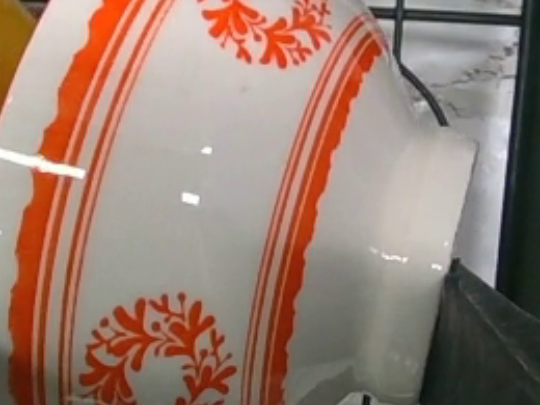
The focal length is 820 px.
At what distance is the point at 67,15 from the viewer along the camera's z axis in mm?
107

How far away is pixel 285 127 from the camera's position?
11.2cm

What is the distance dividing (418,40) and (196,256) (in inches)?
5.64

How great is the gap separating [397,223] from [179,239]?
34 mm

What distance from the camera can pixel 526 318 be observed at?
0.107m

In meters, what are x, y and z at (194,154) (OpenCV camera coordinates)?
(-0.010, -0.006, 0.107)

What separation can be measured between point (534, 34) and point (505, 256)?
0.062 meters

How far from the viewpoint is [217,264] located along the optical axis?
10.8 cm

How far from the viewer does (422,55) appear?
0.754ft

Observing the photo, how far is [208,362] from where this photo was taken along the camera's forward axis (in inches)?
4.33

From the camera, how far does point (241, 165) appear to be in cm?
10.9

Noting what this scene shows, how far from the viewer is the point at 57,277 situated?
10.4cm

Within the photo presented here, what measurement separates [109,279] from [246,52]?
1.42 inches

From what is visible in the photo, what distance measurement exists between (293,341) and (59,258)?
0.113ft

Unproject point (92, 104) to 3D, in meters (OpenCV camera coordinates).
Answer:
(-0.023, -0.013, 0.104)

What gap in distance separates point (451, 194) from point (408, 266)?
0.043 ft

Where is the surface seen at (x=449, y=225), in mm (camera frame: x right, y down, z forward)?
(27, 3, 122)

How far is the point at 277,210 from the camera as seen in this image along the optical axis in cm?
11.0
